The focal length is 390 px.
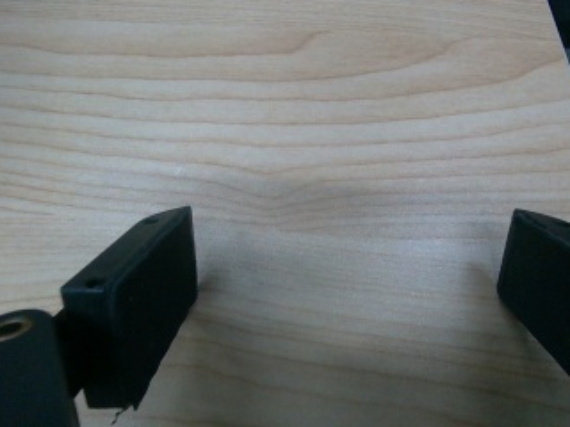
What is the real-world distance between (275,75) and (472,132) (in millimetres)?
70

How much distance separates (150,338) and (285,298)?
38 millimetres

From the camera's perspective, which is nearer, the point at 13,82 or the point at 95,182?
the point at 95,182

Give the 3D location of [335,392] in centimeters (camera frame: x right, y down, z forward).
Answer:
(1.2, 4.2, 9.0)

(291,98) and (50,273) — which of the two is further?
(291,98)

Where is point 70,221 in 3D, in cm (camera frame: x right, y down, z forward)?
(-6.2, 0.2, 11.6)

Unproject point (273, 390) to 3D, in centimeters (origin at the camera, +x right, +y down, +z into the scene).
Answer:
(-0.3, 4.2, 9.1)

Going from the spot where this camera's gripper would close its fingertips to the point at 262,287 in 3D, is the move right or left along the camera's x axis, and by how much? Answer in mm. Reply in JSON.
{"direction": "left", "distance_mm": 22}

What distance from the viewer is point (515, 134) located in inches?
4.74

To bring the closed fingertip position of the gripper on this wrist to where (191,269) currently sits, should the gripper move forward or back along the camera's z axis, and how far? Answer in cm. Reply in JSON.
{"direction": "back", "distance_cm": 1.9}

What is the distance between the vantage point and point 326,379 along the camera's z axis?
91mm

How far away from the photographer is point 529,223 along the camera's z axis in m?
0.077

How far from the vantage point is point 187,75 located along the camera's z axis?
141 millimetres

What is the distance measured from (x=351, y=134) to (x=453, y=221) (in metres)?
0.042

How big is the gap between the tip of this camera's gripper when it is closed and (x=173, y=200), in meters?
0.050

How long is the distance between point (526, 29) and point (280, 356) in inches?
5.90

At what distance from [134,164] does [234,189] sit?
3.3 centimetres

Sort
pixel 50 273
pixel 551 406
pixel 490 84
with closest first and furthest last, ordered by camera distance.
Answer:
pixel 551 406 → pixel 50 273 → pixel 490 84

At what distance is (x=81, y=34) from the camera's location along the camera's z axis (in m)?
0.155

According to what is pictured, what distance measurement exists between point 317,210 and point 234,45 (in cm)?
7.7

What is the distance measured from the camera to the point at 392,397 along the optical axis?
3.47 inches

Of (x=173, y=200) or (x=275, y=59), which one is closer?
(x=173, y=200)

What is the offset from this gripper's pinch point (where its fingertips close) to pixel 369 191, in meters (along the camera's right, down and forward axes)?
(0.009, -0.013, 0.003)

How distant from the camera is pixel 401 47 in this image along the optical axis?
0.142 meters

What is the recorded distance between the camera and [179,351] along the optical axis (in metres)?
0.097

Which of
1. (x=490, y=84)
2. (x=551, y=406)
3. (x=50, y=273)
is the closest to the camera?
(x=551, y=406)

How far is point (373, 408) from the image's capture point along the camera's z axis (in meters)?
0.088
